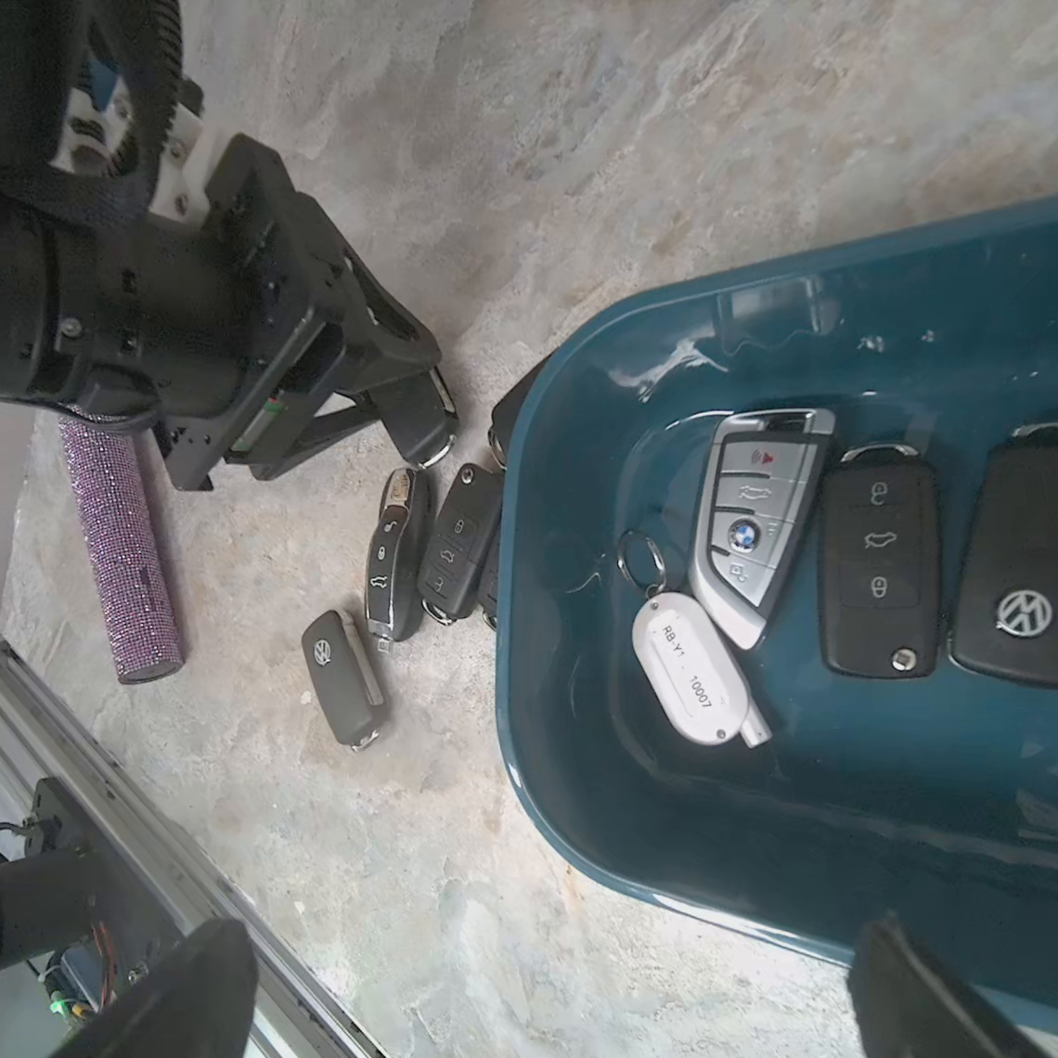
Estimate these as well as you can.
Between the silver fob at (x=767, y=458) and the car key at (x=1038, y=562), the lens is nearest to the car key.
